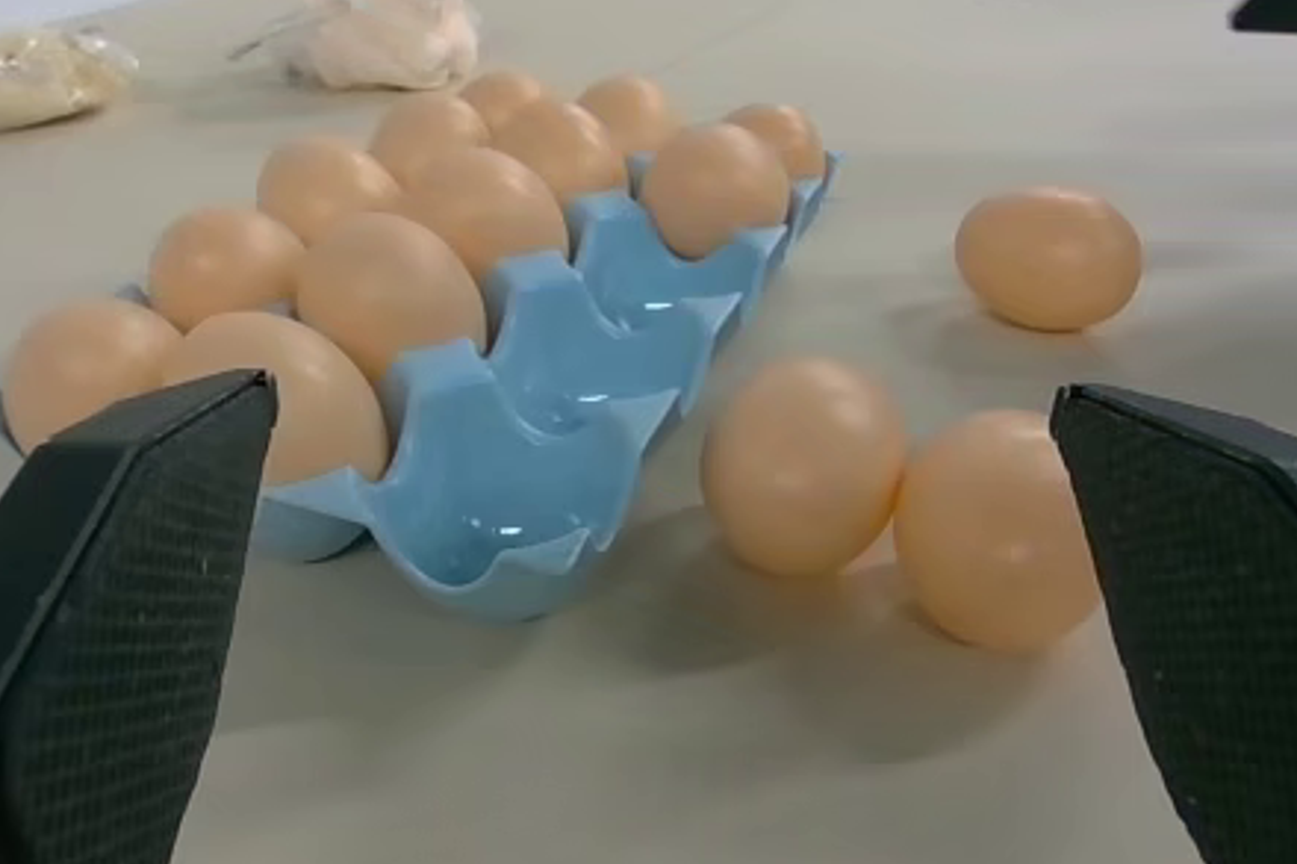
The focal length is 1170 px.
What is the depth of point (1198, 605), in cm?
8.0
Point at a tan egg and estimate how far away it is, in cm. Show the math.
Location: (988, 532)
Edges: (953, 430), (1027, 651)
Size in the image = √((1027 - 953)² + (651 - 430)²) = 233 px
Actual size ≈ 4.0 cm
Distance = focal length × actual size / size in the image = 1170 × 4.0 / 233 = 20.1 cm
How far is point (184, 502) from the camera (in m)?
0.081
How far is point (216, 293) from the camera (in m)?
0.267
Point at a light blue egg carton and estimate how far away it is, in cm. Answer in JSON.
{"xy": [499, 502], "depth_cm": 22.3}
